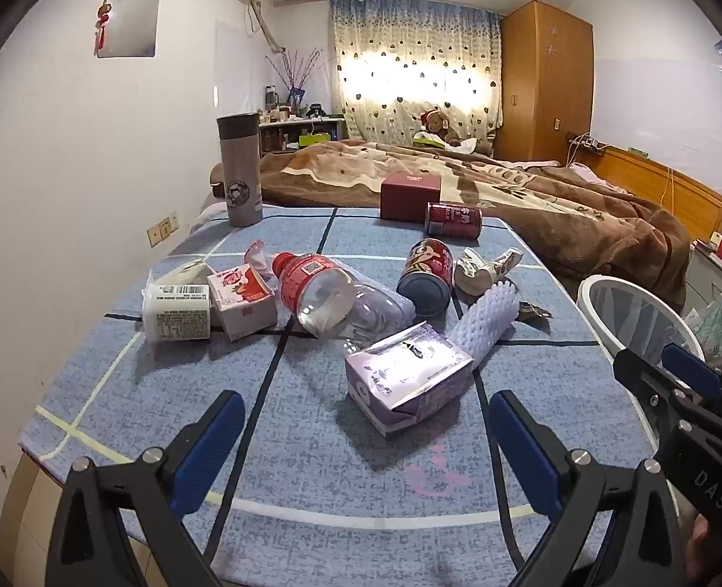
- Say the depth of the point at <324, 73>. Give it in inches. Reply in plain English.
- 83.4 inches from the camera.
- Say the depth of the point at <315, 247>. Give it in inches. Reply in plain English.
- 15.9 inches from the camera.
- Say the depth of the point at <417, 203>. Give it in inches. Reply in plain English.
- 18.3 inches from the camera.
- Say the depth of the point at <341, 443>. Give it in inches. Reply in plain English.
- 6.6 inches from the camera.
